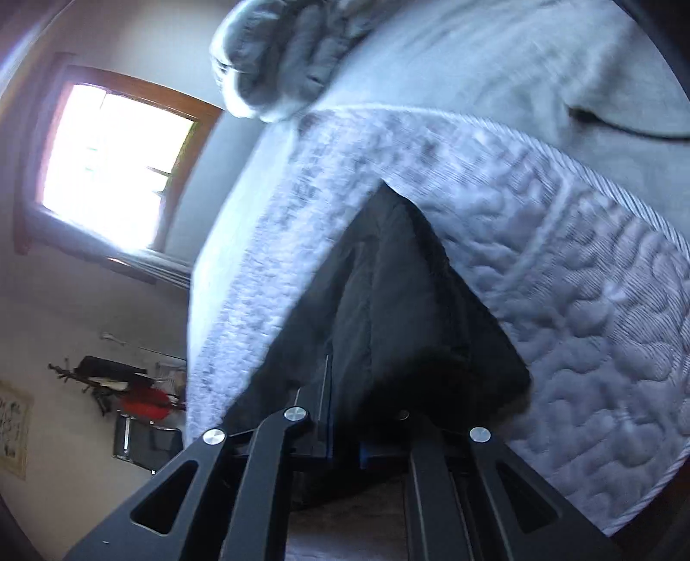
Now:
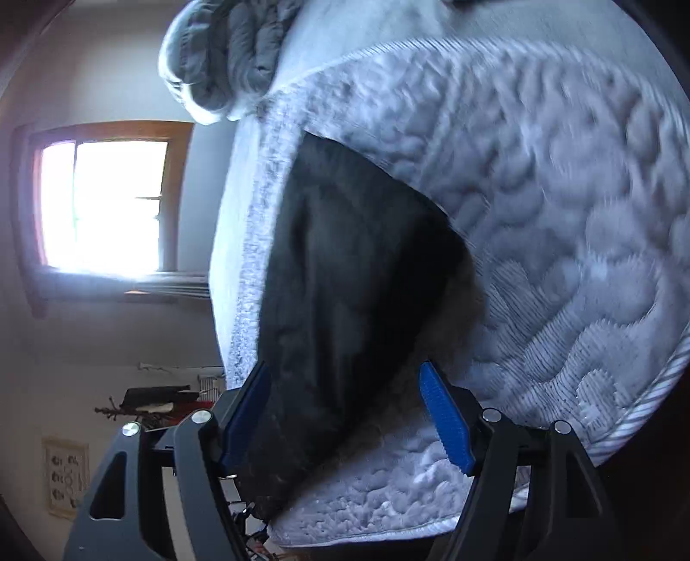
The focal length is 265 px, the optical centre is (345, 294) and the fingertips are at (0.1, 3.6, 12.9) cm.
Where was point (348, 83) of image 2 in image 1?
[431, 143]
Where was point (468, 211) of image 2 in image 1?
[538, 342]
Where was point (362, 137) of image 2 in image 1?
[444, 216]
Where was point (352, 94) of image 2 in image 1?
[436, 159]
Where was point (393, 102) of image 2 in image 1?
[491, 194]
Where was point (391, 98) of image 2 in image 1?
[490, 189]
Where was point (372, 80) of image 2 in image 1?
[469, 156]
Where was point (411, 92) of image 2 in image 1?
[514, 194]
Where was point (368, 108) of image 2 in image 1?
[458, 186]
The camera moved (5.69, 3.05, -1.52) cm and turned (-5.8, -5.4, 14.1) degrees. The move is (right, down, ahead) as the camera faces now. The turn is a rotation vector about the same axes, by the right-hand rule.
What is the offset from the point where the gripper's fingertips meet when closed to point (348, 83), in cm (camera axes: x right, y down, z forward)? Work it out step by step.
Match in image 1: (431, 143)
Lens distortion: too large to triangulate
Depth ≈ 20.2 cm
Right of the camera ≈ 0.3 cm
Down from the camera ≈ -21.0 cm
From the fingertips = (right, down, depth) − fingertips = (0.3, -21.0, 20.2) − (0.1, 3.6, 12.9) = (0.2, -24.6, 7.3) cm
If I closed now, would that point be between the fingertips? no
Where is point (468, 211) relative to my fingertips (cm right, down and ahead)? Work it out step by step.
Match in image 1: (538, 342)
Lens distortion: too large to triangulate
Depth ≈ 11.9 cm
Right of the camera ≈ 6.2 cm
Down from the camera ≈ -4.2 cm
From the fingertips = (right, down, depth) − fingertips = (6.2, -4.2, 11.9) − (0.1, 3.6, 12.9) = (6.1, -7.8, -1.0) cm
If I closed now, would that point be between the fingertips? no
